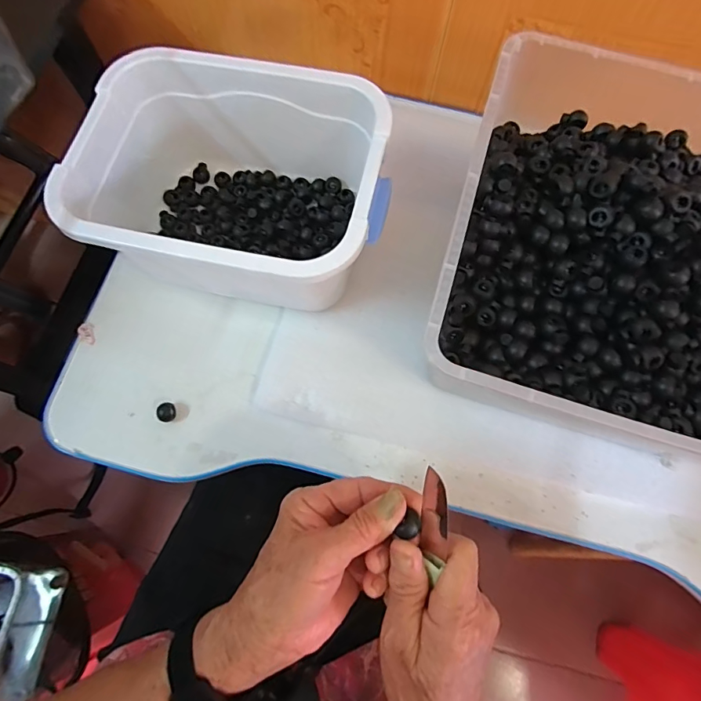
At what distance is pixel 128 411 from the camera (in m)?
0.418

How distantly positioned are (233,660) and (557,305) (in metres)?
0.317

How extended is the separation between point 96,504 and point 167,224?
0.810 meters

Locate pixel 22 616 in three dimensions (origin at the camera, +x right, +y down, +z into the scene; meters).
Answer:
(-0.440, 0.357, 0.593)

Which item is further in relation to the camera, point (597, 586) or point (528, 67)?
point (597, 586)

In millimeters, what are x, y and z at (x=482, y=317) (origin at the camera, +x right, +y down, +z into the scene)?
(100, -25, 334)

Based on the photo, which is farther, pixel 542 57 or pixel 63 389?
pixel 63 389

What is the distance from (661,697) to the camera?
30.58 inches

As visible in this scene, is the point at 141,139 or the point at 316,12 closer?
the point at 141,139

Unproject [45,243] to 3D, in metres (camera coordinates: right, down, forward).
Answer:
(-0.844, -0.296, 1.221)

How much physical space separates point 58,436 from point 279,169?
0.343m

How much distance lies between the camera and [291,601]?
24.6cm

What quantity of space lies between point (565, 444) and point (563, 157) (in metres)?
0.248

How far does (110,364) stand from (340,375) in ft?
0.743

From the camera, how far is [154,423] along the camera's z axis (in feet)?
1.360

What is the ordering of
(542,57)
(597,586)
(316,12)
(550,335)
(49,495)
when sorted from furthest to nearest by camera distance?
(597,586), (49,495), (316,12), (542,57), (550,335)

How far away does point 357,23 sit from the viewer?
0.463 meters

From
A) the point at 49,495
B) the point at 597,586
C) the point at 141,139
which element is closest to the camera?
the point at 141,139

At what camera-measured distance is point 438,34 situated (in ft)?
1.491

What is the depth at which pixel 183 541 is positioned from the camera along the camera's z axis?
18.44 inches

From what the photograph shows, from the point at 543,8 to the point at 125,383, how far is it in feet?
1.728

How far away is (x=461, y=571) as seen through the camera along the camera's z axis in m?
0.256

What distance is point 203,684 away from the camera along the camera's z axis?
0.857 ft
